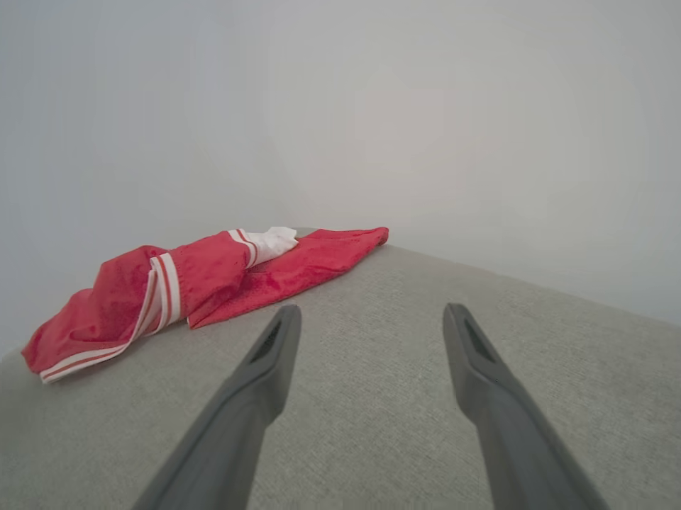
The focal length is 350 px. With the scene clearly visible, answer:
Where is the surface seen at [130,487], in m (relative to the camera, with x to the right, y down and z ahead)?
(-0.133, 0.148, 0.226)

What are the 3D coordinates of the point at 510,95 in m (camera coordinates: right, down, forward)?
(0.203, -0.192, 0.406)

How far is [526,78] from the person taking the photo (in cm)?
38.5

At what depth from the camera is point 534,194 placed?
43.8cm

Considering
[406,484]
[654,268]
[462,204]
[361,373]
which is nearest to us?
[406,484]

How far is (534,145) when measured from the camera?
0.412 meters

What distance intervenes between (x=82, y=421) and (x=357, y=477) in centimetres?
22.9

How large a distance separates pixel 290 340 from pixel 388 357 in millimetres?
201

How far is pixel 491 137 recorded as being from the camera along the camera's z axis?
1.456ft

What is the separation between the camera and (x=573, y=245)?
428 mm

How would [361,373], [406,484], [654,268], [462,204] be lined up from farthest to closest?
1. [462,204]
2. [654,268]
3. [361,373]
4. [406,484]

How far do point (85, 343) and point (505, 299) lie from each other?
15.62 inches

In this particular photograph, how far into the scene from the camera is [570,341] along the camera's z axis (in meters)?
0.272

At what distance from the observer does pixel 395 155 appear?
1.855ft

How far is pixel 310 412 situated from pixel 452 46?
442 mm

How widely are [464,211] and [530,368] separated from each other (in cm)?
31.0

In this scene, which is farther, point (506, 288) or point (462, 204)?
point (462, 204)

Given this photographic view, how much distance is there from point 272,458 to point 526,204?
0.415m

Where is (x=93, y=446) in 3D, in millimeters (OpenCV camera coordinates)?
(-180, 140, 262)

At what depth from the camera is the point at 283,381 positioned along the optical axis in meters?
0.086

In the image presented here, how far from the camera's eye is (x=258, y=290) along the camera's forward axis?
379mm

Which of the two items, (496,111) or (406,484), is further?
(496,111)

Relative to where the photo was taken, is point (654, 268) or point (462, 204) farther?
point (462, 204)
